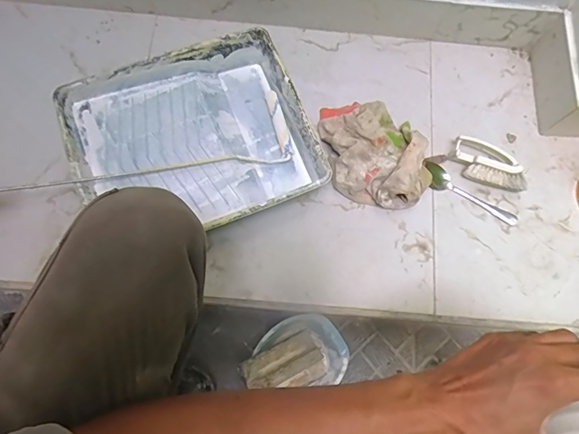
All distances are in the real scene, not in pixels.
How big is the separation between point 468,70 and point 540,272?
367mm

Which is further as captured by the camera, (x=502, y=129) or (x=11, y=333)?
(x=502, y=129)

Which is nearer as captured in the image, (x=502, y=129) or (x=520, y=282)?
(x=520, y=282)

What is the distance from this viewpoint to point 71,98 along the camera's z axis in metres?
0.614

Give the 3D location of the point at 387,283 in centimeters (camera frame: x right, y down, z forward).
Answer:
(15.1, 10.1, 62.5)

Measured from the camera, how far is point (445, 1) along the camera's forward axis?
2.144ft

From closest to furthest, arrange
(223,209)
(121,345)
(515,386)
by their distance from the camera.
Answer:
(515,386) → (121,345) → (223,209)

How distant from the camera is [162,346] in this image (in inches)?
13.51

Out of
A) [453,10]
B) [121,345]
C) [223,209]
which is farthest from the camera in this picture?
[453,10]

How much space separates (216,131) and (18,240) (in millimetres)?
356

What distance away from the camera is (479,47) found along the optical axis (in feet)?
2.405

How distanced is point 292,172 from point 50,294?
0.415 m

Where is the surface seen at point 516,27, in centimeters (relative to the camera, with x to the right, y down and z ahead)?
(38.5, -32.2, 69.3)

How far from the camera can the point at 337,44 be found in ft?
2.382

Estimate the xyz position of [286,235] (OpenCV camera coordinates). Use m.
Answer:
(-0.005, 0.030, 0.644)

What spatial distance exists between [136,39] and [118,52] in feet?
0.157

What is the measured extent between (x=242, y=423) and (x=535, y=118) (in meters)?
0.694

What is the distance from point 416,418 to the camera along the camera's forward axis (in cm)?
29.8

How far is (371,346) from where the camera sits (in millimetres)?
677

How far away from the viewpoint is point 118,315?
319 mm

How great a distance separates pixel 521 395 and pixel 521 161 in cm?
50.8

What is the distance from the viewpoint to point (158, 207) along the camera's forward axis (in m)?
0.334

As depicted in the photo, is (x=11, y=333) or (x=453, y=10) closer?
(x=11, y=333)
